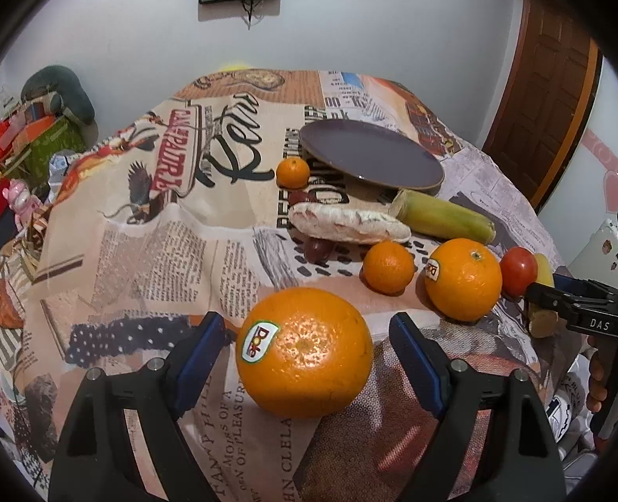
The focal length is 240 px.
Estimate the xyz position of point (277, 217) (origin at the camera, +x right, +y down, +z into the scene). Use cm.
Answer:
(-2.8, -3.0, 21.4)

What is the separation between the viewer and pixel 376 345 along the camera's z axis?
0.14 m

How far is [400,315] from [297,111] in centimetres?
40.4

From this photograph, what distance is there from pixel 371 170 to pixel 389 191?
0.04 meters

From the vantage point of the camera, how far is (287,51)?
0.97 metres

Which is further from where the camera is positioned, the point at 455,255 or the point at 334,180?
the point at 334,180

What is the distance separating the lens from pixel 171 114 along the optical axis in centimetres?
32.4

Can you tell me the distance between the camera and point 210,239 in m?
0.19

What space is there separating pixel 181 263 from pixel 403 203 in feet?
0.59

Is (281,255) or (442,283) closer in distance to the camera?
(442,283)

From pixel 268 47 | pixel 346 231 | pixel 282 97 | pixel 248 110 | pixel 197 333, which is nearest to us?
pixel 197 333

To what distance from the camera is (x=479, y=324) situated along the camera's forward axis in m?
0.15

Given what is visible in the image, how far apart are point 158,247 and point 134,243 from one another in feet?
0.20

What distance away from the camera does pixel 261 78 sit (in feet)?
1.54

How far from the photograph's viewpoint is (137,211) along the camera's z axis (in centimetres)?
20.9

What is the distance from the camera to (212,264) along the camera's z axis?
169 mm

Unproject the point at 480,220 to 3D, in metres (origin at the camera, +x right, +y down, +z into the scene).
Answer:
(0.168, -0.030, 0.194)

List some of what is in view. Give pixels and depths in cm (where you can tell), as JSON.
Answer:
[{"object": "purple plate", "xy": [369, 153], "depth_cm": 29.9}, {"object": "small mandarin", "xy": [388, 266], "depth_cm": 15.5}, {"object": "wooden door", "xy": [551, 94]}, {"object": "big Dole orange", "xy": [304, 352], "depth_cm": 8.9}, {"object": "red tomato", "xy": [518, 272]}, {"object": "pale ginger-like root", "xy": [348, 222], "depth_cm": 16.3}]
